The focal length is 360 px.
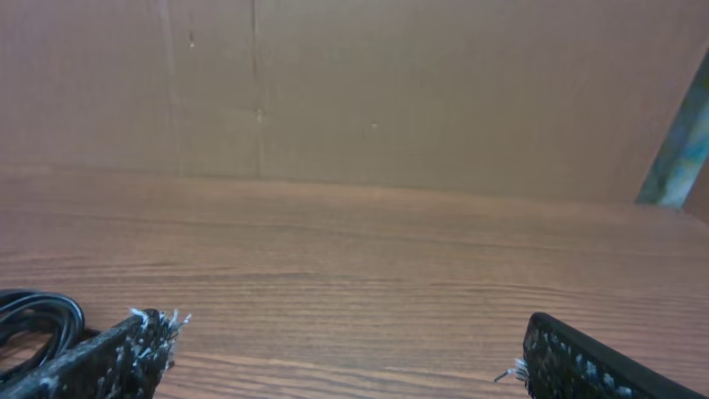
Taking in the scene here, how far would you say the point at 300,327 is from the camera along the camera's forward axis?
333mm

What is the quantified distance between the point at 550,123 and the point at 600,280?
27.5cm

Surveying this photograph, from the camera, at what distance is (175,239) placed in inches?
17.81

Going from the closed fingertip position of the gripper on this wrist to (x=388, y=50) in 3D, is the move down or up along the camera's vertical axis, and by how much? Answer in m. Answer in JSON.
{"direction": "up", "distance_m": 0.259}

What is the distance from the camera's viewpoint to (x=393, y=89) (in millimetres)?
570

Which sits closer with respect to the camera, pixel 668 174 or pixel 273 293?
pixel 273 293

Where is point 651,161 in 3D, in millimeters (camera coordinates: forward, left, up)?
(602, -508, 61)

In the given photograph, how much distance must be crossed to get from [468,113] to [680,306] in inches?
14.21

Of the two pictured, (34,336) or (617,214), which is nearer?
(34,336)

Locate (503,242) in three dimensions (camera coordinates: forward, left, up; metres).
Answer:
(0.487, -0.206, -0.060)

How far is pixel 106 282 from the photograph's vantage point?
376 mm

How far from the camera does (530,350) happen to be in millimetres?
94

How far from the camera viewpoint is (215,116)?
600mm

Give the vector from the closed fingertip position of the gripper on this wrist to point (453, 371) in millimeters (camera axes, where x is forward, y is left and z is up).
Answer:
(202, -85, -110)

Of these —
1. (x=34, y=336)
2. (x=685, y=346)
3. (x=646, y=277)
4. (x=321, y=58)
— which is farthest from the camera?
(x=321, y=58)

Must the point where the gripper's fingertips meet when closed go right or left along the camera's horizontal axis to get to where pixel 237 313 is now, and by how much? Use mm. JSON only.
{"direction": "left", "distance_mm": 110}

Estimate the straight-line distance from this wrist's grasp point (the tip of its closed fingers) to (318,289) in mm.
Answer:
296

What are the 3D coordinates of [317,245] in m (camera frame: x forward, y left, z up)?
(0.457, 0.043, -0.061)

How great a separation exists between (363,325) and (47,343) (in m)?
0.257

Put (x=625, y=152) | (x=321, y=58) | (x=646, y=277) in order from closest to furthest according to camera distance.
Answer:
(x=646, y=277) < (x=321, y=58) < (x=625, y=152)

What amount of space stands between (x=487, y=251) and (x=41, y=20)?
743 mm

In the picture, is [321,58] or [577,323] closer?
[577,323]

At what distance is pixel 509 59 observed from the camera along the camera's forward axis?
54.4 centimetres

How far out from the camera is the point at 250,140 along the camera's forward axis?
24.18 inches

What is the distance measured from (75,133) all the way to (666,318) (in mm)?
876

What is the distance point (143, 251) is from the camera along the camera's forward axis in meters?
0.430

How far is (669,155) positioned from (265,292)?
683 mm
